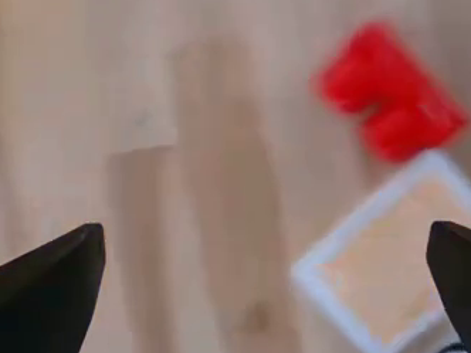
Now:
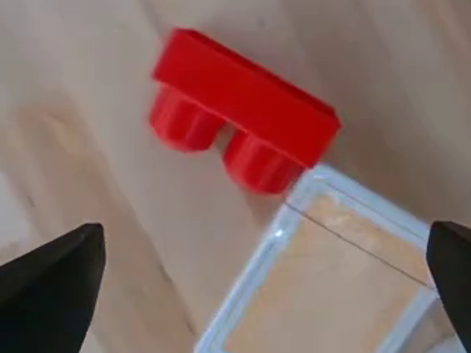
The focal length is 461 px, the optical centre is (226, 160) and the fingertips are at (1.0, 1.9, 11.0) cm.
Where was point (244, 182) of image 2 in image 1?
[377, 144]
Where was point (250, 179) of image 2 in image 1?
[383, 143]
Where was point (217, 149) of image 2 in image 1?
[362, 115]
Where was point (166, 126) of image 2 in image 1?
[331, 87]
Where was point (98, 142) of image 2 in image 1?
[259, 86]
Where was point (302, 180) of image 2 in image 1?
[418, 160]
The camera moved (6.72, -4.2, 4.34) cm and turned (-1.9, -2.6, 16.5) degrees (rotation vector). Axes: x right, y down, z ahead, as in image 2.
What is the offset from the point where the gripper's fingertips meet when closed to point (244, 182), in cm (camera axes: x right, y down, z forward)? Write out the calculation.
Match in image 1: (377, 144)
Lens distortion: small
With the camera's turn undone = (377, 144) rotated by (1.9, 2.6, -16.5) degrees = (388, 82)
Parallax in x = 388 - 244 = 144 px
Pixels from centre = 388 - 226 = 162 px
Depth = (focal length × move right - pixels from centre × move ahead) / parallax = (461 × 6.72 - 162 × 4.34) / 144 = (3097.92 - 703.08) / 144 = 2394.84 / 144 = 16.6 cm
Right of the camera = (x - centre x) × depth / focal length = (244 - 226) × 16.6 / 461 = 0.6 cm
Down from the camera = (y - centre y) × depth / focal length = (182 - 160) × 16.6 / 461 = 0.8 cm
Offset = (right, down, depth) - fingertips = (0.6, 0.8, 16.6) - (1.0, 1.9, 11.0) = (-0.4, -1.1, 5.6) cm
Would the fingertips close on that exact spot? no
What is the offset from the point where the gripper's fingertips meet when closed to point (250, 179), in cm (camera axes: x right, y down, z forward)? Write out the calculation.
Match in image 1: (383, 143)
Lens distortion: small
With the camera's turn undone = (383, 143) rotated by (1.9, 2.6, -16.5) degrees = (393, 80)
Parallax in x = 393 - 250 = 143 px
Pixels from centre = 393 - 226 = 167 px
Depth = (focal length × move right - pixels from centre × move ahead) / parallax = (461 × 6.72 - 167 × 4.34) / 143 = (3097.92 - 724.78) / 143 = 2373.14 / 143 = 16.6 cm
Right of the camera = (x - centre x) × depth / focal length = (250 - 226) × 16.6 / 461 = 0.9 cm
Down from the camera = (y - centre y) × depth / focal length = (179 - 160) × 16.6 / 461 = 0.7 cm
Offset = (right, down, depth) - fingertips = (0.9, 0.7, 16.6) - (1.0, 1.9, 11.0) = (-0.1, -1.2, 5.6) cm
Would the fingertips close on that exact spot? no
